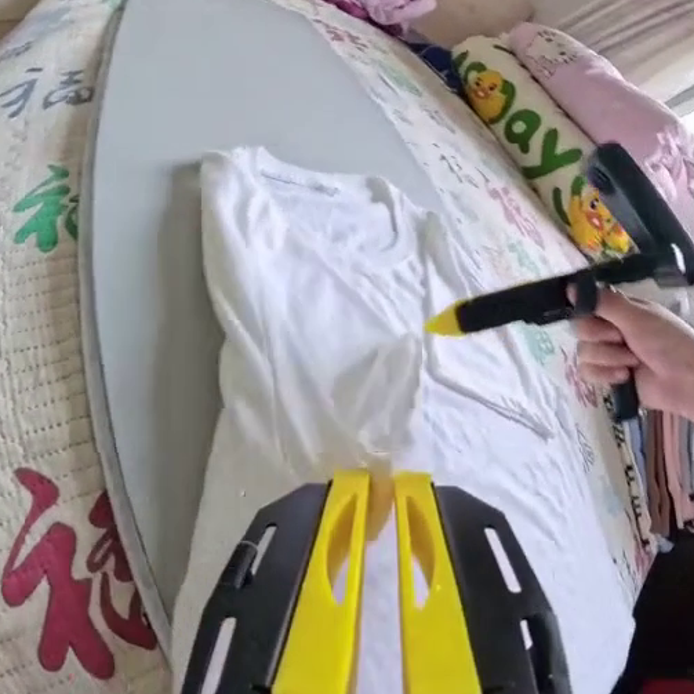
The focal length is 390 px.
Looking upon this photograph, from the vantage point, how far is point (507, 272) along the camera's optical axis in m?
0.607

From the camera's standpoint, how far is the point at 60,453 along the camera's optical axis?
0.554 feet

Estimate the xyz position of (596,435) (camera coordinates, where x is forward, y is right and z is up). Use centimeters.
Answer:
(54.8, 41.3, -12.4)

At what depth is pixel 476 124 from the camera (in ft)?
3.925

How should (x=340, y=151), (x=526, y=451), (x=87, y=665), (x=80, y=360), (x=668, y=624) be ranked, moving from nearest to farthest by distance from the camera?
(x=87, y=665)
(x=80, y=360)
(x=526, y=451)
(x=340, y=151)
(x=668, y=624)

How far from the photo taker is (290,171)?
38.3cm

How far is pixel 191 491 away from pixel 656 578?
138.7 cm

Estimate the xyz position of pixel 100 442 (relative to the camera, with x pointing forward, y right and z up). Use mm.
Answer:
(179, -131, -41)

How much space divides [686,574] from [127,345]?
1.441 metres

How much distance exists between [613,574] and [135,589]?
1.857 feet

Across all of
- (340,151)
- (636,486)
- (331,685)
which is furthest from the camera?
(636,486)

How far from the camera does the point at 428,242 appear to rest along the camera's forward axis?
0.461 metres

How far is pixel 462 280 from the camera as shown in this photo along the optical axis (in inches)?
17.39

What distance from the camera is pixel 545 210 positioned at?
1.159 metres

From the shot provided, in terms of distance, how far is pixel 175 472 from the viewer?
181 mm

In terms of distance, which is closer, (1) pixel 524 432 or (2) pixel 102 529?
(2) pixel 102 529

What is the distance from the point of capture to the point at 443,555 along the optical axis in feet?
0.254

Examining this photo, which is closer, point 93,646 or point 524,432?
point 93,646

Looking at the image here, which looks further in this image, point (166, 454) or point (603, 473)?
point (603, 473)

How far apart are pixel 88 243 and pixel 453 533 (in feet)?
0.904

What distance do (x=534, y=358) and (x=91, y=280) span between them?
48.1 centimetres

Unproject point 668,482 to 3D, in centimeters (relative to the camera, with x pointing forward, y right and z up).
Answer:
(53.4, 60.1, -20.9)

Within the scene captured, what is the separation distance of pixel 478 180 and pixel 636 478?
687 millimetres
